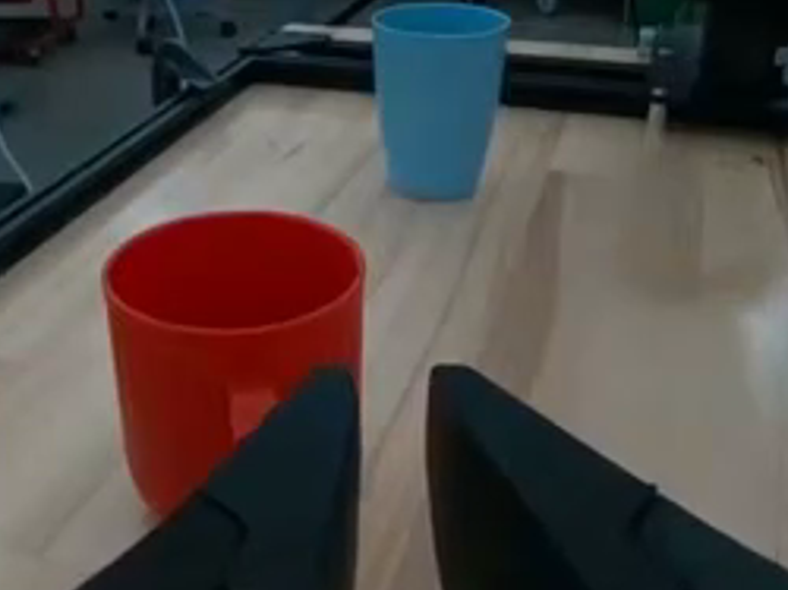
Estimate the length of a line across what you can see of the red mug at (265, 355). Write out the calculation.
True size ≈ 7.9 cm
Opposite edges: (114, 375), (360, 343)
Size in the image = sqrt((360 - 114)^2 + (375 - 343)^2) = 248 px
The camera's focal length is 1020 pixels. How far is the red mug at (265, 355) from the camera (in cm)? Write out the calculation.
Distance = focal length * true size / size in the image = 1020 * 7.9 / 248 = 32.5 cm
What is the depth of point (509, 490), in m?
0.077
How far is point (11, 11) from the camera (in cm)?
370.5
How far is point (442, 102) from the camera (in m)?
0.580
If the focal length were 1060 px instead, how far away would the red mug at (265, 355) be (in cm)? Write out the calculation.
Distance = focal length * true size / size in the image = 1060 * 7.9 / 248 = 33.8 cm
